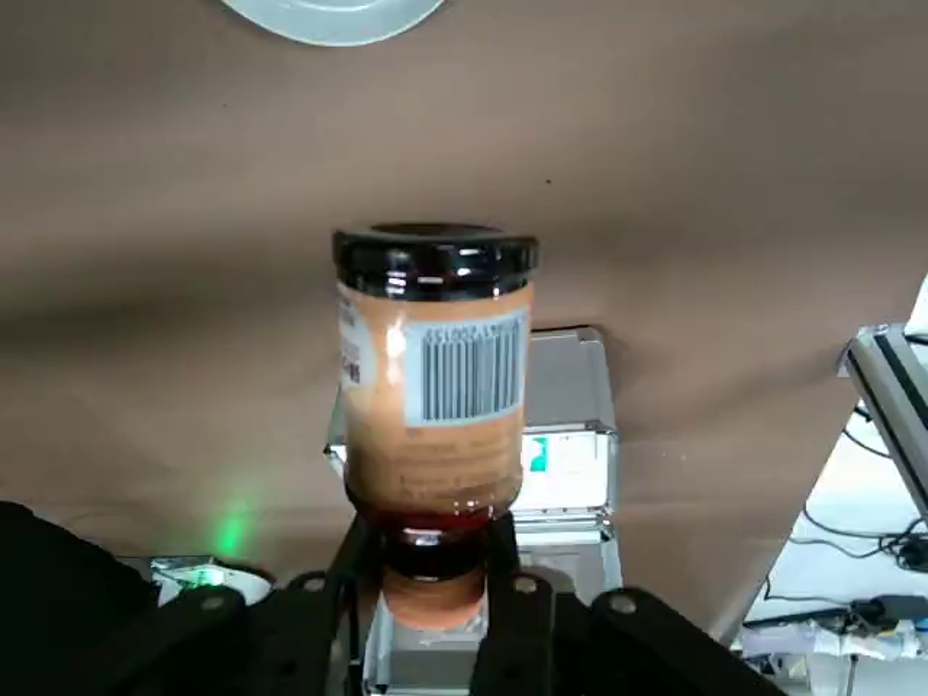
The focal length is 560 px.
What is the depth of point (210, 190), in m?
0.43
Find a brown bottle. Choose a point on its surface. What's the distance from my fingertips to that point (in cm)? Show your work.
Where the fingertips would meet: at (436, 538), depth ≈ 15.6 cm
Brown bottle: at (432, 296), depth ≈ 10.7 cm
Forward = object depth − fingertip depth = 10.7 − 15.6 = -4.9 cm
Right of the fingertips ≈ 0.2 cm
Down from the fingertips ≈ -6.2 cm
Total distance = √(forward² + right² + down²) = √((-4.9)² + 0.2² + (-6.2)²) = 7.9 cm
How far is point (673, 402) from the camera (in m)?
0.61
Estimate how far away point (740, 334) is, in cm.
52.7
